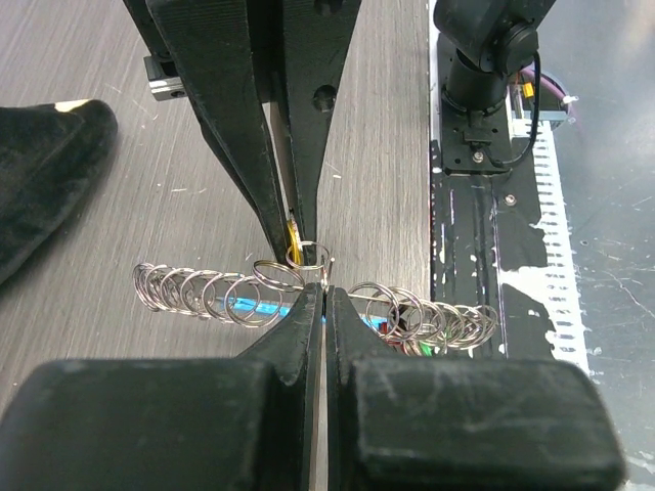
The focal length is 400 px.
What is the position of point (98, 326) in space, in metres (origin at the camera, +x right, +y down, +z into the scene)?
(-0.219, 0.076, 0.380)

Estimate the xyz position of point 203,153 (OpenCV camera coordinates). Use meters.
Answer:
(-0.140, -0.104, 0.449)

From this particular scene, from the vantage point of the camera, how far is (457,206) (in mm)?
402

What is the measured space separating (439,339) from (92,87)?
0.535m

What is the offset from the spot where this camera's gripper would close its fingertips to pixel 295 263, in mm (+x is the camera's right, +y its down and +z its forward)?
(-11, -10, 16)

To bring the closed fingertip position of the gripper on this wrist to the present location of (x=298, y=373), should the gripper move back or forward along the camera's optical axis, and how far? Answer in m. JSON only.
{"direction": "back", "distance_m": 0.083}

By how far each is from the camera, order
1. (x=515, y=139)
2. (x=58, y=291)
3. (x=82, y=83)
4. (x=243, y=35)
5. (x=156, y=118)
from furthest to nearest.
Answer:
(x=82, y=83) > (x=156, y=118) > (x=515, y=139) > (x=58, y=291) > (x=243, y=35)

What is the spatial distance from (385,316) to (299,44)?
4.09 inches

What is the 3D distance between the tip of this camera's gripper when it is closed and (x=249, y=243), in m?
0.265

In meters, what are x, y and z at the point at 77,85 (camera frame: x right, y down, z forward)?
(-0.318, -0.205, 0.504)

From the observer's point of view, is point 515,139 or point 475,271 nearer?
point 475,271

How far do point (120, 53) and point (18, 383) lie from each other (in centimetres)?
41.0

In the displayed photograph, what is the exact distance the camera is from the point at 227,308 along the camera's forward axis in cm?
16.0

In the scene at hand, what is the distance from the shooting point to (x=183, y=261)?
0.400m

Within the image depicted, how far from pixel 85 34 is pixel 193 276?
0.556 meters

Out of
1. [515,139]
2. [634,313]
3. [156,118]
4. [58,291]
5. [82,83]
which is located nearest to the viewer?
[634,313]

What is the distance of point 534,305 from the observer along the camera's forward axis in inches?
14.07

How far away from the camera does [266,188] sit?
14.9 centimetres

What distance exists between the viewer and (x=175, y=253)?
0.404 metres

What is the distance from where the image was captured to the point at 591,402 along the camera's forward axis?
3.3 centimetres

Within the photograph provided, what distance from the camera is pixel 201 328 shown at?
372mm

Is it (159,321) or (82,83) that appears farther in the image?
(82,83)

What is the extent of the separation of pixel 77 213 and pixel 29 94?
8.03 inches

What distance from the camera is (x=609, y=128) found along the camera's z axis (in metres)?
0.423

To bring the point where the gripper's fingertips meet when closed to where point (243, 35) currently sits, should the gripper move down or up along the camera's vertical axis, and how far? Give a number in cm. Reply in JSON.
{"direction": "up", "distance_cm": 7.2}

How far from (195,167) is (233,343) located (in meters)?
0.201

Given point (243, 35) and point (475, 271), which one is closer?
point (243, 35)
